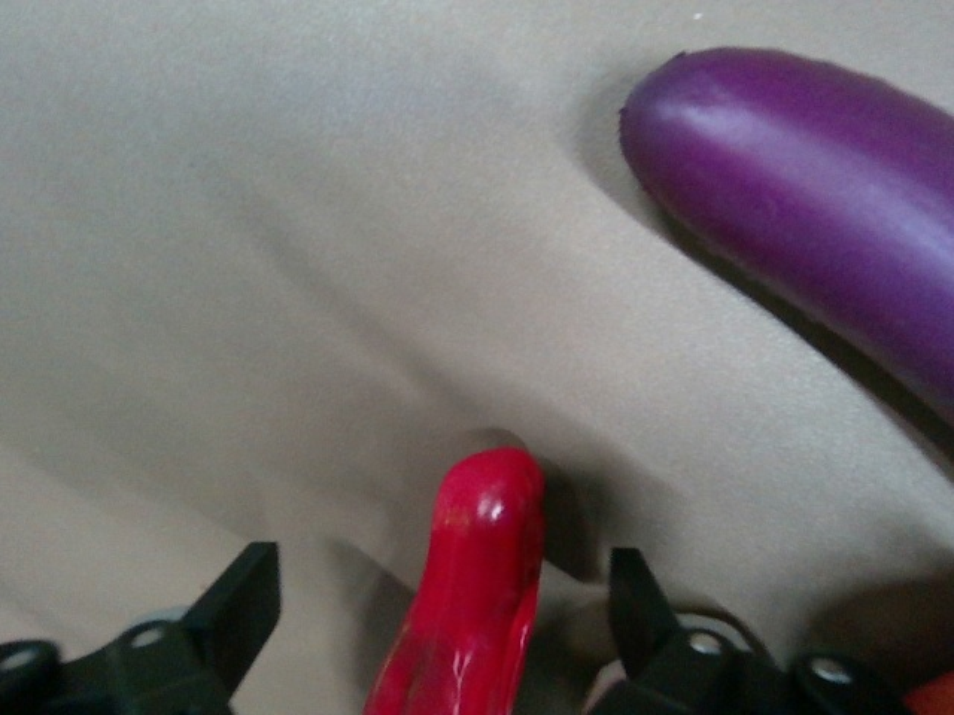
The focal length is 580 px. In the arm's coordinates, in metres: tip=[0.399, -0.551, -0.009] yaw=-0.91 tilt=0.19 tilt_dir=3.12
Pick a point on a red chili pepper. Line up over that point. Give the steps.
Red chili pepper: at (455, 662)
Where the gripper would land: (445, 582)
Offset right in the picture ≈ 0.008 m
Offset up in the picture ≈ 0.004 m
Picture right, in the arm's axes = (cos(yaw), sin(yaw)) = (cos(-0.91), sin(-0.91)) = (0.614, -0.790)
Picture up, in the arm's axes = (-sin(yaw), cos(yaw)) = (0.790, 0.614)
Move = offset right · picture right + offset up · picture up = 0.008 · (0.614, -0.790) + 0.004 · (0.790, 0.614) = (0.008, -0.004) m
New position = tip + move = (0.399, -0.551) + (0.008, -0.004) = (0.407, -0.555) m
Length of the move = √(0.008² + (-0.004)²) = 0.009 m
Lined up before the move (within 0.02 m)? 0.009 < 0.02, so yes
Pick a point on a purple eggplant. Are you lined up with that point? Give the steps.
Purple eggplant: at (807, 170)
Where the gripper would land: (445, 582)
Offset right in the picture ≈ 0.072 m
Offset up in the picture ≈ 0.106 m
Picture right, in the arm's axes = (cos(yaw), sin(yaw)) = (cos(-0.91), sin(-0.91)) = (0.614, -0.790)
Picture up, in the arm's axes = (-sin(yaw), cos(yaw)) = (0.790, 0.614)
Move = offset right · picture right + offset up · picture up = 0.072 · (0.614, -0.790) + 0.106 · (0.790, 0.614) = (0.128, 0.008) m
New position = tip + move = (0.399, -0.551) + (0.128, 0.008) = (0.527, -0.543) m
Length of the move = √(0.128² + 0.008²) = 0.128 m
Lined up (within 0.02 m)? 0.128 ≥ 0.02, so no
